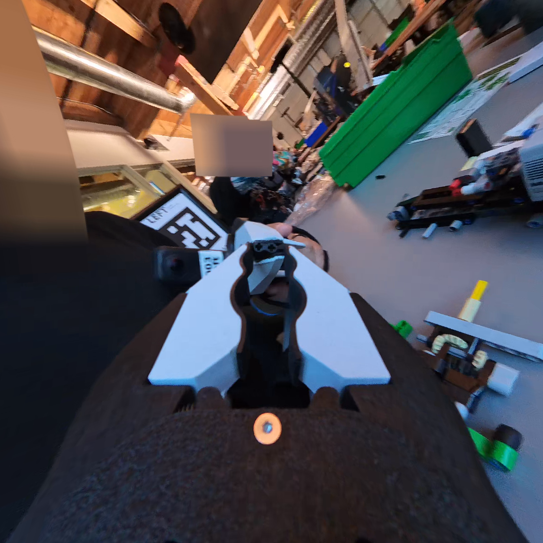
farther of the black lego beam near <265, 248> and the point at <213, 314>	black lego beam near <265, 248>
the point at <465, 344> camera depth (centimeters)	13.3
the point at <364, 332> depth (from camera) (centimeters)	7.7
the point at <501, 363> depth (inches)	5.1
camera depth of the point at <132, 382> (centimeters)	6.2
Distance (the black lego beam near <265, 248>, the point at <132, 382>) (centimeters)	10.1
